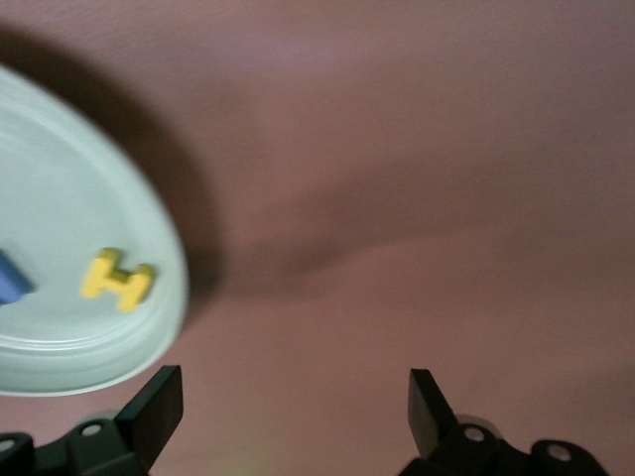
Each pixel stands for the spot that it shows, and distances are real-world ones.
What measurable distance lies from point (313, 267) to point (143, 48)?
13.4 cm

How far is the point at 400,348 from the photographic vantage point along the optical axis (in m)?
0.265

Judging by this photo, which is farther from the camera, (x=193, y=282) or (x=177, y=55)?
(x=193, y=282)

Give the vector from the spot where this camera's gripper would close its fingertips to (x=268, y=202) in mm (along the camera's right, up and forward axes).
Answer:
(-17, 83, 34)

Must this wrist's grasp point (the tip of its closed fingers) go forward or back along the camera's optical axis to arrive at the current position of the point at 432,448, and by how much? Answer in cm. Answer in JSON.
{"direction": "back", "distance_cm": 4.9}

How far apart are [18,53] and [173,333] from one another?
0.144 metres

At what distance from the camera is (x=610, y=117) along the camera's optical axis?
7.16 inches

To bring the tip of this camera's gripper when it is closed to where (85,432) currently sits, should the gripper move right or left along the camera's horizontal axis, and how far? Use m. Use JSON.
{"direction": "left", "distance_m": 0.053}

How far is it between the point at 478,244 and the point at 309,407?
17.9cm

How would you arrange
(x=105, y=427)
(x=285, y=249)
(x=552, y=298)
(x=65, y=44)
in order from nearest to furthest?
1. (x=105, y=427)
2. (x=65, y=44)
3. (x=285, y=249)
4. (x=552, y=298)

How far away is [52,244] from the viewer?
0.658ft

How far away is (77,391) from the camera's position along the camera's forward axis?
0.231 metres

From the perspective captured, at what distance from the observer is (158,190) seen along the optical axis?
192 millimetres

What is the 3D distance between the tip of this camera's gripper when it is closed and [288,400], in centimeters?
14.0

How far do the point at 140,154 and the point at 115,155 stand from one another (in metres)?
0.028

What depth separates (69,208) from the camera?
0.623ft

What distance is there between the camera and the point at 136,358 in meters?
0.224

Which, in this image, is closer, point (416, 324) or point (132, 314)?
point (132, 314)

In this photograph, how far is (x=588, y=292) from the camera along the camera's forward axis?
0.801ft

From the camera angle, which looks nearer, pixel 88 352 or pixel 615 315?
pixel 88 352

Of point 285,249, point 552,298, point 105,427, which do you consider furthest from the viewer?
point 552,298

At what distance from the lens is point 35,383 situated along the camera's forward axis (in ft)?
0.759

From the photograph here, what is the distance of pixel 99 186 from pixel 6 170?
0.042 meters

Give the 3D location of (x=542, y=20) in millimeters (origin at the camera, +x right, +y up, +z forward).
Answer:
(92, 92, 158)

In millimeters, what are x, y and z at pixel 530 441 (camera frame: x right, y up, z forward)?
(188, -179, 341)

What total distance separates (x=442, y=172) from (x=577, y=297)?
0.452ft

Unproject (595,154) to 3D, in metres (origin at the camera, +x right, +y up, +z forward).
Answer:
(0.139, 0.044, 0.192)
